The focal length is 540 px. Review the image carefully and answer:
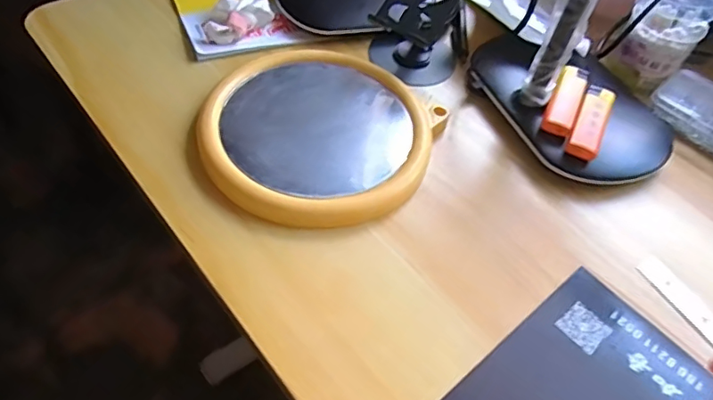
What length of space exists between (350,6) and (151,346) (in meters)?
0.952

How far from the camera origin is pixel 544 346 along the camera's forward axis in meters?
0.355

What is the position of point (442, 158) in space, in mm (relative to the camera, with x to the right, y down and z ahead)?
(71, -35, 451)

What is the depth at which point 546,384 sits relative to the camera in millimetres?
340

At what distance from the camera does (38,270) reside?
1224 millimetres

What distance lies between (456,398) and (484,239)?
123mm

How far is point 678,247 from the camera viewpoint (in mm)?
416

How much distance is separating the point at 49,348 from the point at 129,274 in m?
0.217

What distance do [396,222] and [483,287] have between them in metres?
0.076

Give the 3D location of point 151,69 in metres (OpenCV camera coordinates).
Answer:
(-0.178, -0.113, 0.463)

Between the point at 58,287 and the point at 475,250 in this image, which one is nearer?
the point at 475,250

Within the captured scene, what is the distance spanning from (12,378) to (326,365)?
1083mm

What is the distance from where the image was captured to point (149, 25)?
494 mm

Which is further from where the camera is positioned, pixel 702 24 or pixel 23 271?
pixel 23 271

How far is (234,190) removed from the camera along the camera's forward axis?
1.254ft

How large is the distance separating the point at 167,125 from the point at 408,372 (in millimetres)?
266

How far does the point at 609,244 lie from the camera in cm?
41.2

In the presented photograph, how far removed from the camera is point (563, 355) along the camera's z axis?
354 millimetres

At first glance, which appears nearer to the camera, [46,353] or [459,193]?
[459,193]

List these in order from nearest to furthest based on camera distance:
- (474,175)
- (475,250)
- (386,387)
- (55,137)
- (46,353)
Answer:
1. (386,387)
2. (475,250)
3. (474,175)
4. (46,353)
5. (55,137)

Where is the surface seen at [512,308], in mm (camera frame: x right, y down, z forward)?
(103, 72, 370)

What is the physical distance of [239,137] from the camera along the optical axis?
41.6cm

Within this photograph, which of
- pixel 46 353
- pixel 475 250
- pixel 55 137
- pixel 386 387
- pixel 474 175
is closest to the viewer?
pixel 386 387
